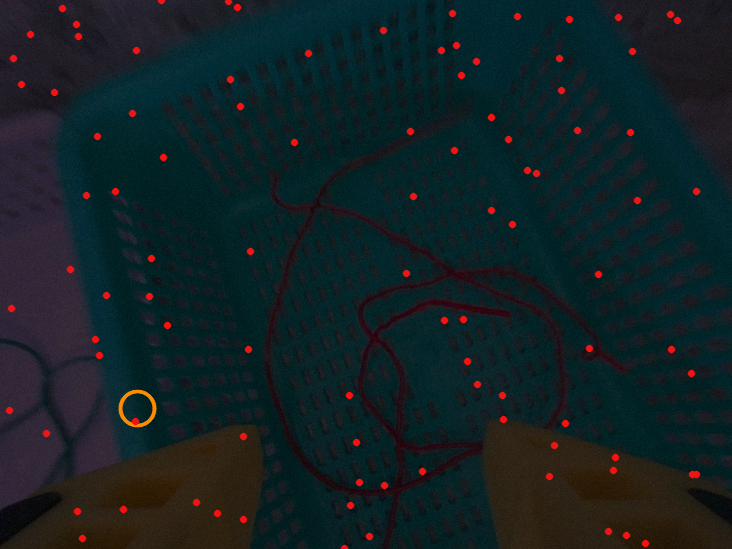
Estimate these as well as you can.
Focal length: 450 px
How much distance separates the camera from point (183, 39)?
Depth: 26.1 cm.

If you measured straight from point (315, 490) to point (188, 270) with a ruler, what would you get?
About 14.4 cm, straight-line.

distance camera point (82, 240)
Depth: 19.4 cm.

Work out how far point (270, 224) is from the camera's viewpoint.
Around 29.8 cm.

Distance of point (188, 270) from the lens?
Its depth is about 24.8 cm.

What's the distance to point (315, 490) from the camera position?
Depth: 25.5 cm.

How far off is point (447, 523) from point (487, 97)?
Best guess: 25.7 cm.

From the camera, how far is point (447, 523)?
About 24.7 cm from the camera.

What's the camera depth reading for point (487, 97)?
Depth: 28.4 cm.

